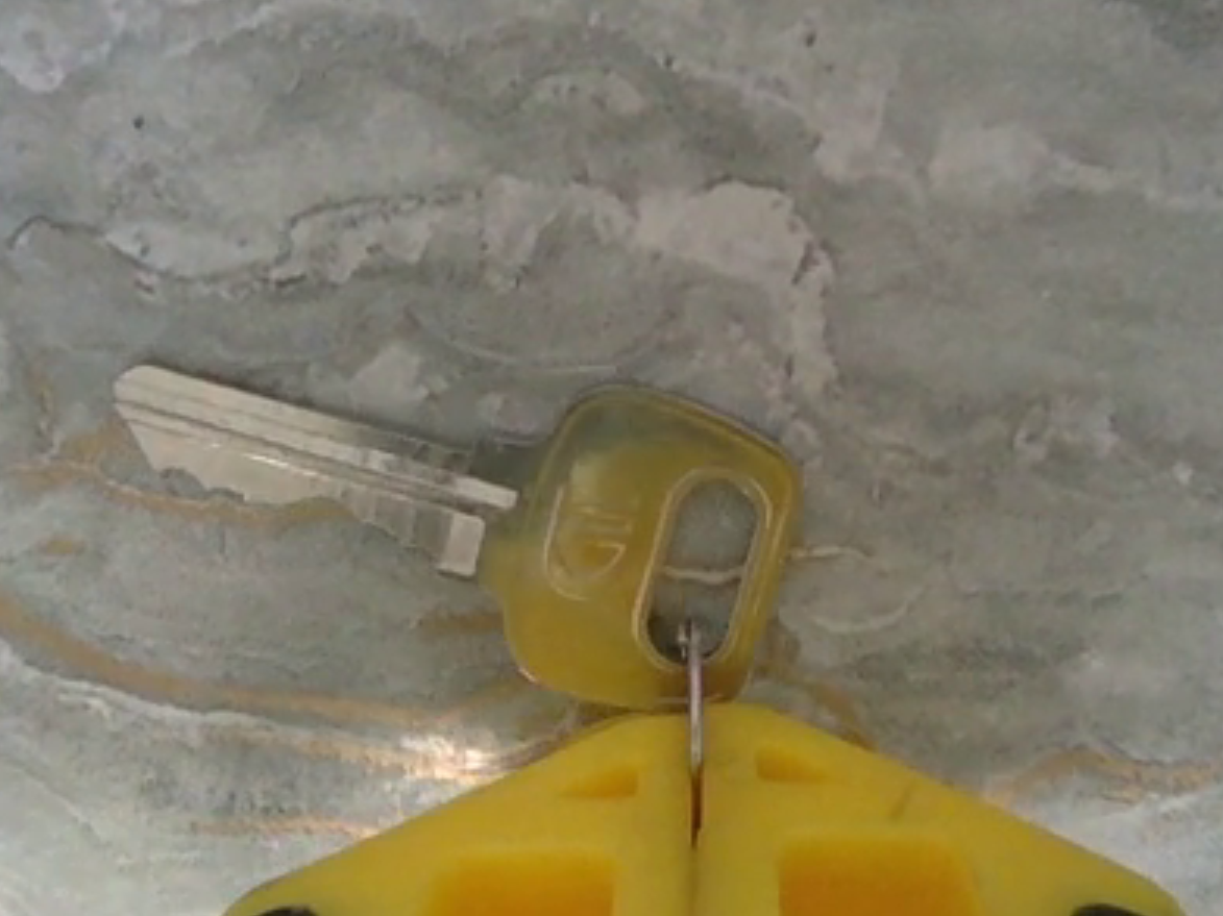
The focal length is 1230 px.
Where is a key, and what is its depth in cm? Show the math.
Position in the image: (611, 533)
Edges: (118, 378), (774, 596)
Span in pixels = √((774 - 118)² + (596 - 378)²) = 691 px
Real span ≈ 5.4 cm
Depth = focal length · real span / span in pixels = 1230 · 5.4 / 691 = 9.6 cm
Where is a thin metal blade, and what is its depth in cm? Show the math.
Position in the image: (258, 448)
Edges: (117, 391), (485, 523)
Span in pixels = √((485 - 117)² + (523 - 391)²) = 391 px
Real span ≈ 3.0 cm
Depth = focal length · real span / span in pixels = 1230 · 3.0 / 391 = 9.4 cm
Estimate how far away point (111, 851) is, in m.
0.105
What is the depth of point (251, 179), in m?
0.090
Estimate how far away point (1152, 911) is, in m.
0.063
